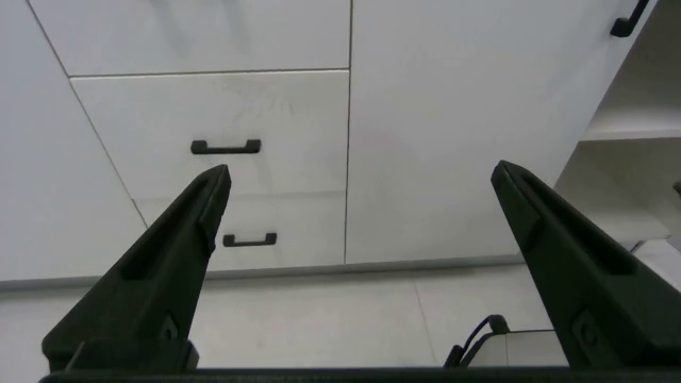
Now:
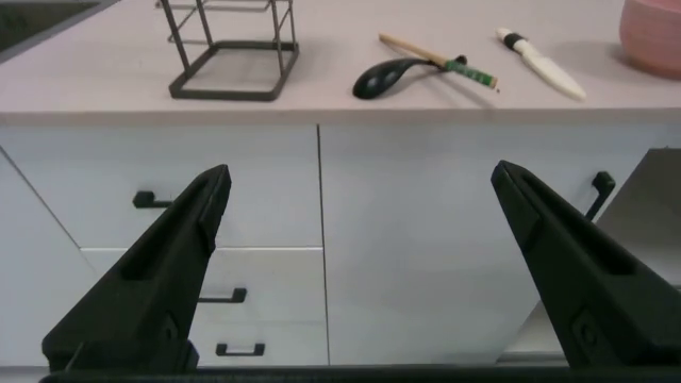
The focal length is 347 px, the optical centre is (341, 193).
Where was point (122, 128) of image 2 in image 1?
out of view
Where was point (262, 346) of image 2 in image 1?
[274, 235]
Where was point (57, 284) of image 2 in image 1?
[44, 138]
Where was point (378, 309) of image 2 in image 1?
[402, 171]
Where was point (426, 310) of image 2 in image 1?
[452, 172]
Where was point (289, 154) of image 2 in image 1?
out of view
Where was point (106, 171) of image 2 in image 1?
out of view
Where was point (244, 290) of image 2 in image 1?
[259, 140]
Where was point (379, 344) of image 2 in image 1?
[399, 230]
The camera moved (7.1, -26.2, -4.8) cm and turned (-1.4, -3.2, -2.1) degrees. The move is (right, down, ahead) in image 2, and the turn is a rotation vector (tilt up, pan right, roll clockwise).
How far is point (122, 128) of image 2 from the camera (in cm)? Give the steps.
Match in image 1: out of view, so can't triangulate
Estimated depth ~ 37.2 cm
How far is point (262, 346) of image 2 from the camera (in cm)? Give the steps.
Match in image 1: (274, 235)
Lens distortion: small
Corrected for the turn = (274, 235) rotated by (1.4, 3.2, 2.1) degrees = (293, 224)
Disparity in y = 224 - 346 = -122 px
Pixels from centre = 224 - 193 = 31 px
Depth = (focal length * move down - pixels from centre * move ahead) / disparity = (347 * (-26.2) - 31 * (-4.8)) / (-122) = (-9091.4 - (-148.8)) / (-122) = -8942.6 / (-122) = 73.3 cm
